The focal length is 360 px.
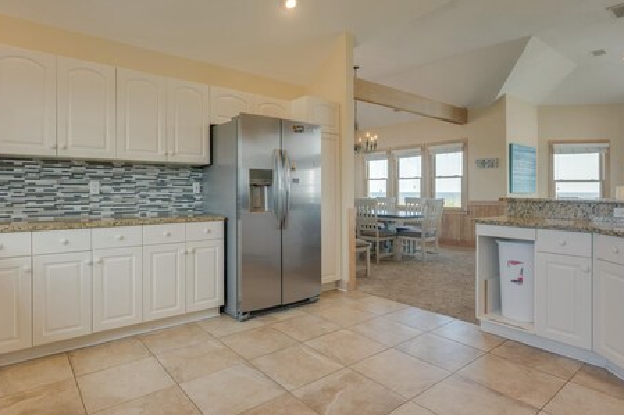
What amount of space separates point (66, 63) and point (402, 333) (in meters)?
3.37

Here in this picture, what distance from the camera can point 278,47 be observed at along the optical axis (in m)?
3.79

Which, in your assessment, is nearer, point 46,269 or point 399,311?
point 46,269

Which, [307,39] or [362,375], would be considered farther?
[307,39]

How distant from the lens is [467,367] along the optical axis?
240cm

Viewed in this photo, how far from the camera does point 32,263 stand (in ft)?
7.49

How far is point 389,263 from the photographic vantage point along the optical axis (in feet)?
18.9

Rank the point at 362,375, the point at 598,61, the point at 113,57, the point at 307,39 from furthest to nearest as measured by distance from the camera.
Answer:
the point at 598,61, the point at 307,39, the point at 113,57, the point at 362,375

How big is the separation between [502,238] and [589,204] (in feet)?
2.44

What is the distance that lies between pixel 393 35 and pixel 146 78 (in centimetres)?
305

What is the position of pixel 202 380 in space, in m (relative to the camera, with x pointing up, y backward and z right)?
(-1.05, -2.17, -0.67)

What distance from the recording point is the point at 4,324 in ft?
7.27

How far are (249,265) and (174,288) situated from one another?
644 mm

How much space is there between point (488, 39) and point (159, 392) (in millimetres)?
5483

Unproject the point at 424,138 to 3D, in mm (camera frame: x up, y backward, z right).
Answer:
(1565, -8064, 2501)

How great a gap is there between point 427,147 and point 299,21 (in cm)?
525

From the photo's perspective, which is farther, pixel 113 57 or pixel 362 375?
pixel 113 57

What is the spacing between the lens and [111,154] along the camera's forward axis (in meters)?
2.84

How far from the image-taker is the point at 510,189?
6.78m

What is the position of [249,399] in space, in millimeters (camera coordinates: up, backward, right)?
(-1061, -1991, -351)

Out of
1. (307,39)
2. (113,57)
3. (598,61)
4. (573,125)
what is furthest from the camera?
(573,125)

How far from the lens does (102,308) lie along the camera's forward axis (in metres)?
2.58

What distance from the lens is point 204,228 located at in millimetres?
3083
